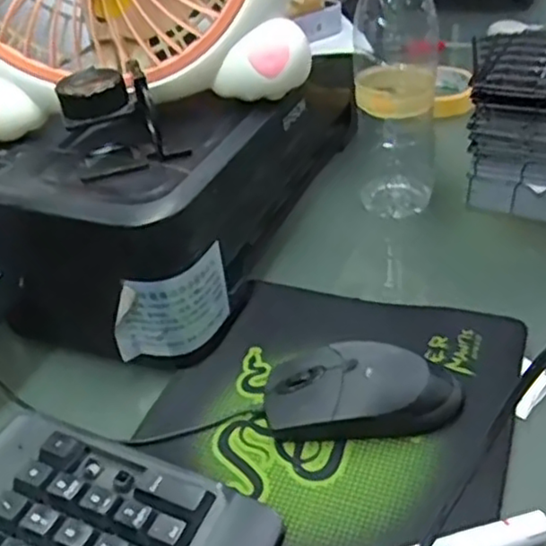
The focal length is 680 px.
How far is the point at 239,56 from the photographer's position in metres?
0.45

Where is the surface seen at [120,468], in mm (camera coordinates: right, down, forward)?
(-79, 102, 363)

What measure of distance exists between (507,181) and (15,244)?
376 millimetres

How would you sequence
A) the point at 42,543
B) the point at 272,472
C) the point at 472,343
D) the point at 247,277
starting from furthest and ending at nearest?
the point at 247,277, the point at 472,343, the point at 272,472, the point at 42,543

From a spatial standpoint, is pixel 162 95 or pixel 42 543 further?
pixel 162 95

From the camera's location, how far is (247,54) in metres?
0.45

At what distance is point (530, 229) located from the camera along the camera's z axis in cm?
55.5

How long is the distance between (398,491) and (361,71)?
0.31 metres

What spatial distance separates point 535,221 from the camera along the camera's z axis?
0.55 metres

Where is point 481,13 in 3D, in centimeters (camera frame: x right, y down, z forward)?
(31.5, -39.4, 100.8)

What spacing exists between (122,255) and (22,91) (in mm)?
127

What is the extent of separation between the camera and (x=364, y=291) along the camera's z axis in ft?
2.24

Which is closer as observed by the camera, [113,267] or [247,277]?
[113,267]

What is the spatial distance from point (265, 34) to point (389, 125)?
12.7 cm

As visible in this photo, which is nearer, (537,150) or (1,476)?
(1,476)

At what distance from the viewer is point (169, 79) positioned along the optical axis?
0.44 meters

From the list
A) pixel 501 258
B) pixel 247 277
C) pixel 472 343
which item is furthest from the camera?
pixel 501 258

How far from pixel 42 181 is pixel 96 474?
174mm

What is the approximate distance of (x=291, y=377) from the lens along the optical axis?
40.2 centimetres

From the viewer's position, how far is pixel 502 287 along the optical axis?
578 mm

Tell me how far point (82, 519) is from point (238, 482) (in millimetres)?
86

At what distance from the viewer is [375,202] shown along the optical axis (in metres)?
0.59

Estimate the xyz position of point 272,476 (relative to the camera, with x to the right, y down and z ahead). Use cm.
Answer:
(0.0, 11.2, 37.8)
